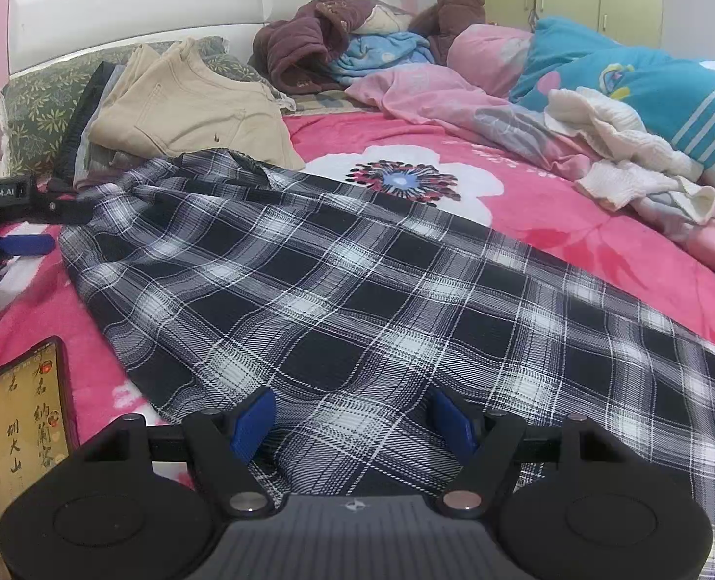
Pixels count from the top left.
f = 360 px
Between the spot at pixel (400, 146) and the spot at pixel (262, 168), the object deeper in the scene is the spot at pixel (400, 146).
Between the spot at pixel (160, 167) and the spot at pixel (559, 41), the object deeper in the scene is the spot at pixel (559, 41).
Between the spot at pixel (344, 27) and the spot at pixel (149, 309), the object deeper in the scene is the spot at pixel (344, 27).
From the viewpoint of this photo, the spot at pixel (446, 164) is 44 cm away.
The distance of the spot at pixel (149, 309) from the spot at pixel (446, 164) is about 39 cm.
